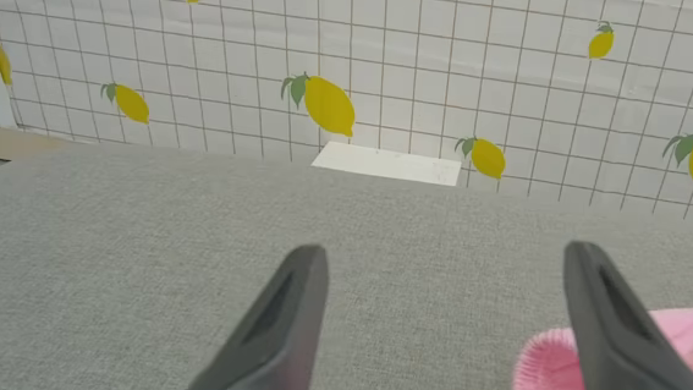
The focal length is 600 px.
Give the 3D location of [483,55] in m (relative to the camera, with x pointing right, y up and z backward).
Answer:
(0.196, 0.201, -0.838)

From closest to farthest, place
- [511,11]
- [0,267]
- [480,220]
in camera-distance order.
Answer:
[0,267], [480,220], [511,11]

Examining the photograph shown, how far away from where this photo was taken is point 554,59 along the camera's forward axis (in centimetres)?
81.1

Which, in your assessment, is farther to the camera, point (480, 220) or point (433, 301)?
point (480, 220)

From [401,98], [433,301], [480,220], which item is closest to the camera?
[433,301]

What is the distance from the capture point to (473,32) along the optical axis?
82.6 centimetres

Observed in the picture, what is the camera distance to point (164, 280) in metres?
0.315

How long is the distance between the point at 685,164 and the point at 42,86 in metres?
1.056

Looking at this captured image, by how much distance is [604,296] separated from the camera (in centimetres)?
8.6

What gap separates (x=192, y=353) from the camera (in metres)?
0.269

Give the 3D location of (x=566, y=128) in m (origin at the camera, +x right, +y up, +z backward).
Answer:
(0.326, 0.101, -0.852)

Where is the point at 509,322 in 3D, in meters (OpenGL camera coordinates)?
(0.079, -0.061, -0.280)

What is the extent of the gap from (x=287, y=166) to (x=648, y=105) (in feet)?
1.967

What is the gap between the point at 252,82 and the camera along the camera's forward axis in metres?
0.964

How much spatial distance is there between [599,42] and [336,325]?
0.671 metres

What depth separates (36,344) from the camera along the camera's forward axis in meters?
0.278

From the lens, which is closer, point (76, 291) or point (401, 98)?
point (76, 291)

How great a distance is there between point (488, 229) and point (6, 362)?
0.847 ft

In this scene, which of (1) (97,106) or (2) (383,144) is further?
(1) (97,106)

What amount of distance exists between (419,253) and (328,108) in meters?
0.642

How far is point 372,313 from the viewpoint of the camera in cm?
28.7

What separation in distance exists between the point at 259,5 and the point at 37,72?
0.437 metres

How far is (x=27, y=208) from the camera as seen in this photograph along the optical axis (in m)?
0.392
